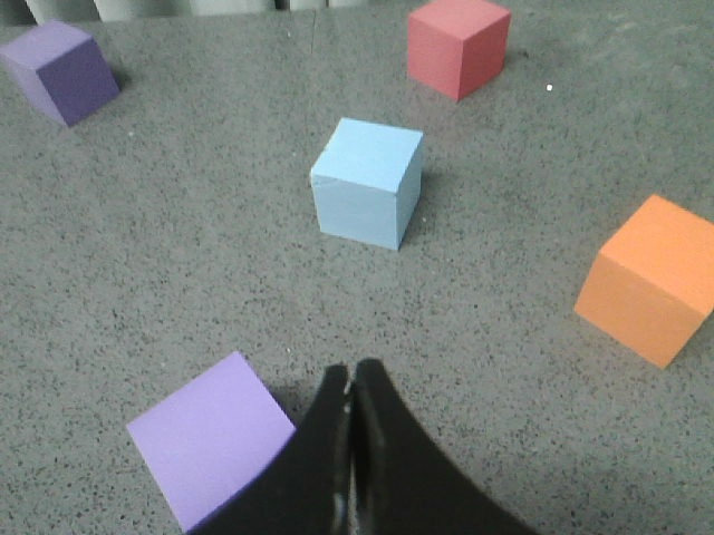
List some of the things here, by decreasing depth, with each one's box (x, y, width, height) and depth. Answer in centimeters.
light purple cube: [0, 20, 119, 106], 46.5 cm
red cube: [408, 0, 103, 101], 45.1 cm
light blue cube: [310, 118, 113, 132], 34.9 cm
orange cube: [575, 195, 139, 173], 29.0 cm
light purple cube: [127, 352, 168, 179], 25.2 cm

